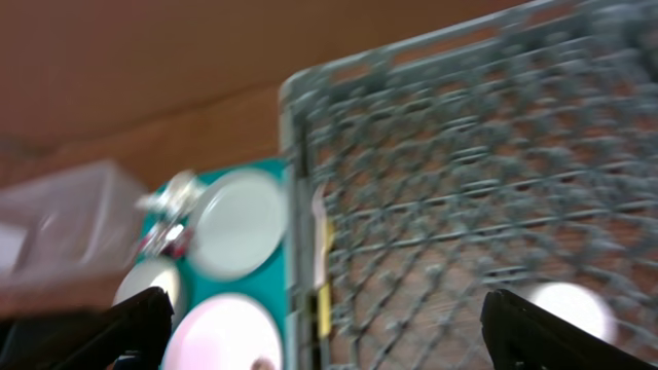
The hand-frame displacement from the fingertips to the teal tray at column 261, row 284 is 10 cm left, 28 cm down and 32 cm forward.
